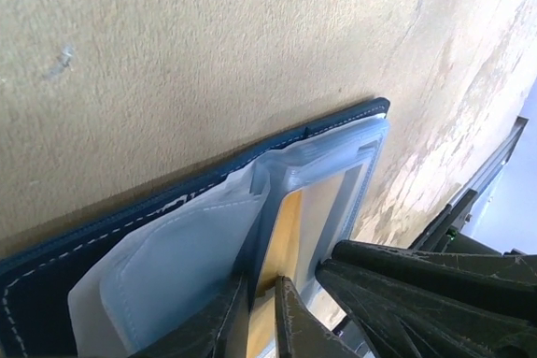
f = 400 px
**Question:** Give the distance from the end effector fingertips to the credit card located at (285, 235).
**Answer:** Around 2.2 centimetres, I'd say.

